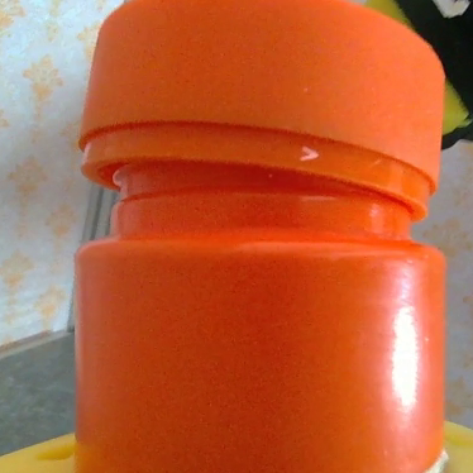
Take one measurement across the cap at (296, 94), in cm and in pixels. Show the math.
Real size ≈ 4.5 cm
Edge pixels: (90, 76), (442, 108)
Apparent size = √((442 - 90)² + (108 - 76)²) = 353 px
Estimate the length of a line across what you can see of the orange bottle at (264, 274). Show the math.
Real size ≈ 4.5 cm
Edge pixels: (78, 273), (443, 275)
Apparent size = √((443 - 78)² + (275 - 273)²) = 365 px
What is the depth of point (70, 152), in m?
0.69
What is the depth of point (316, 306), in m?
0.05
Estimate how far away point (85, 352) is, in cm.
5.9
